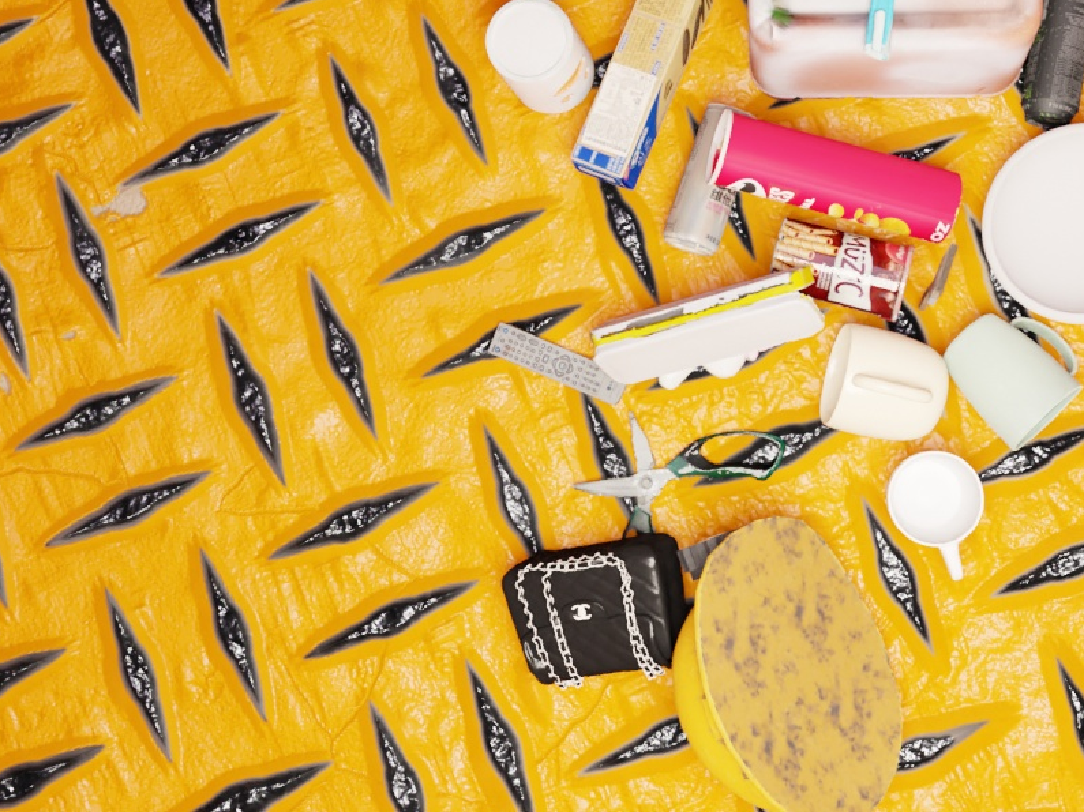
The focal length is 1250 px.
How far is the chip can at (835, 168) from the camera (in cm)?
112.2
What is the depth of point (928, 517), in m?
1.064
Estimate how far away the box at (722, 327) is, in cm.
110.8
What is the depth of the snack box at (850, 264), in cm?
114.0
